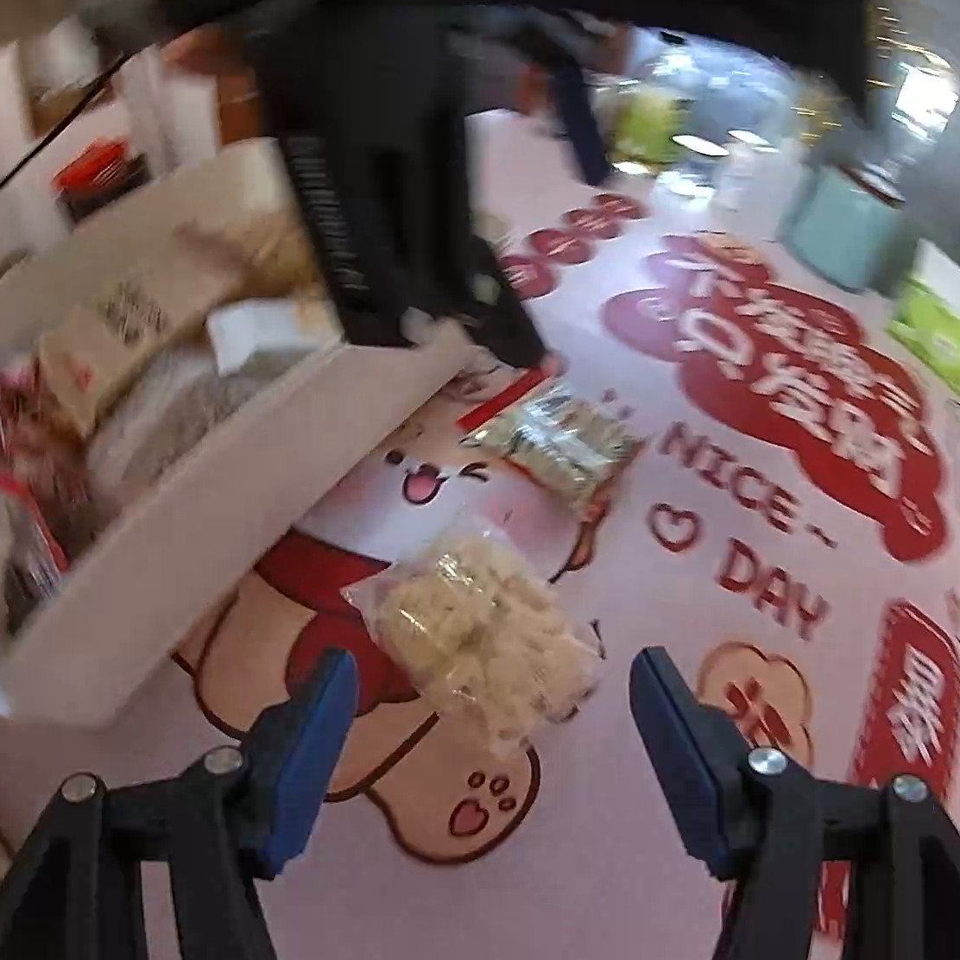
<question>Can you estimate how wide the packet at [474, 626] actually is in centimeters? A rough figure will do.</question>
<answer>Approximately 7 centimetres.</answer>
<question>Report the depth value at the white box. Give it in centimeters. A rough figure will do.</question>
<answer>Estimated at 16 centimetres.</answer>
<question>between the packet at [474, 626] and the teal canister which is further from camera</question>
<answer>The teal canister, I'd say.</answer>
